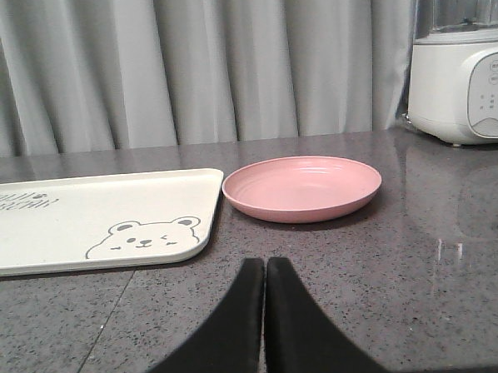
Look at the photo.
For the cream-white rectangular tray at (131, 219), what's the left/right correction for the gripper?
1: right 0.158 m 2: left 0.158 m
2: left 0.158 m
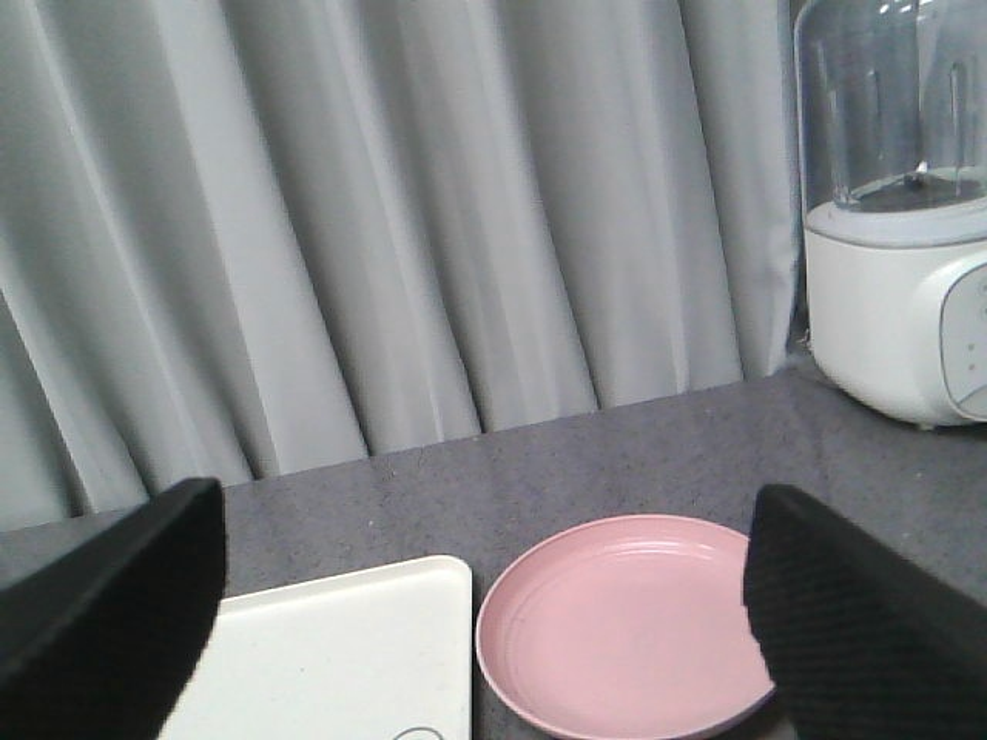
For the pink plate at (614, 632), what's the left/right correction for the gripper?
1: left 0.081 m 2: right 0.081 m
2: right 0.081 m
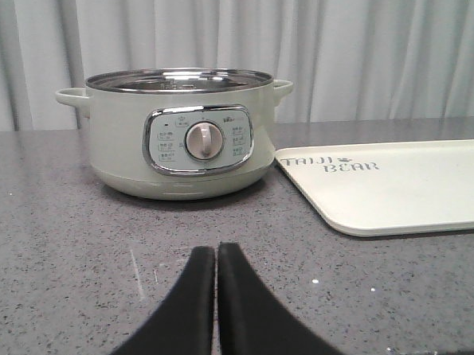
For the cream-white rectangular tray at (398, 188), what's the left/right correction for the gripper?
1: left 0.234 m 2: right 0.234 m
2: right 0.234 m
